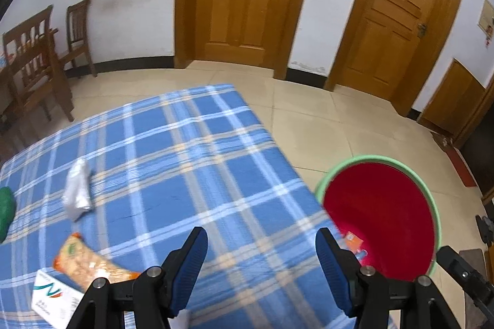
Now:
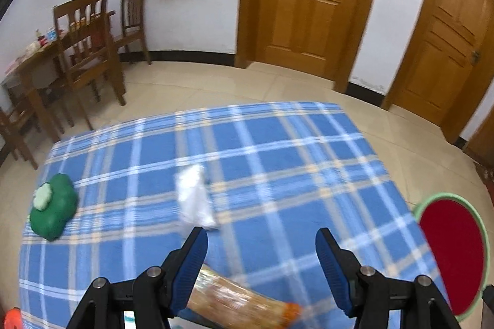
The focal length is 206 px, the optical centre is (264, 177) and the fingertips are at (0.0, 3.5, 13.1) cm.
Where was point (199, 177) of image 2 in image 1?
[80, 169]
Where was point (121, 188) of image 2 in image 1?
[41, 190]
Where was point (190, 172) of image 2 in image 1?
[75, 166]
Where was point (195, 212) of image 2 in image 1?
[73, 197]
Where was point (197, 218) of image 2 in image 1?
[74, 204]
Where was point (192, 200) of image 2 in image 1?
[72, 188]
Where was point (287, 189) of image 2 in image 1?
[152, 169]
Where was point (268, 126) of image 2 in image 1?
[151, 116]
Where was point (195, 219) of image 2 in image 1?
[73, 204]
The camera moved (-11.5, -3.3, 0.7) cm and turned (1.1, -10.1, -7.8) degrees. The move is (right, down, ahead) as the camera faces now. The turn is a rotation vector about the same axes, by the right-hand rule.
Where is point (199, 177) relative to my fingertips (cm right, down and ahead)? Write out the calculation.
In image 1: (80, 169)
Lens distortion: too large to triangulate
Depth by eye ≈ 19.5 cm
Right of the camera = (x - centre x) · depth / focal length = (199 - 264) · 19.5 / 206 = -6.2 cm
Down from the camera = (y - centre y) · depth / focal length = (177 - 177) · 19.5 / 206 = 0.0 cm
Offset = (right, down, depth) - fingertips = (-6.2, 0.0, 19.5) - (0.0, 3.5, 13.1) = (-6.2, -3.5, 6.4) cm
Between the fingers? no
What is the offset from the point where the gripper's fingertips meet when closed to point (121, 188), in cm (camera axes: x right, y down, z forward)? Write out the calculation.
In image 1: (41, 190)
Lens distortion: too large to triangulate
Depth by eye ≈ 20.5 cm
Right of the camera ≈ -17.3 cm
Down from the camera ≈ 1.4 cm
Offset = (right, down, depth) - fingertips = (-17.3, 1.4, 20.5) - (0.0, 3.5, 13.1) = (-17.3, -2.1, 7.4) cm
Between the fingers? no
